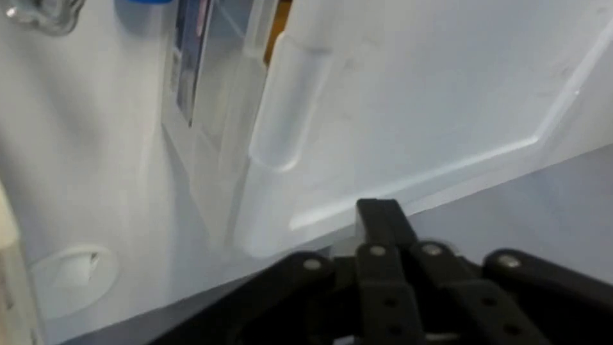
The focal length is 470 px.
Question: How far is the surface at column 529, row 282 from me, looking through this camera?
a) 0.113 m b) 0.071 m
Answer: a

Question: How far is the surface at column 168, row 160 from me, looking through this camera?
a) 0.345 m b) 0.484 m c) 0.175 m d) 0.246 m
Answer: a

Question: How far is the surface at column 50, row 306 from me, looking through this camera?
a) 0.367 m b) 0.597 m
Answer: a

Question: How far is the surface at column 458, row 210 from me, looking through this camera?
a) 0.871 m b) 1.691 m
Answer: a

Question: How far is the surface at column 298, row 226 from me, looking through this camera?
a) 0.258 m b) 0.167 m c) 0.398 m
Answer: a

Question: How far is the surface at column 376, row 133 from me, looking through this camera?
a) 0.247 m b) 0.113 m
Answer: a

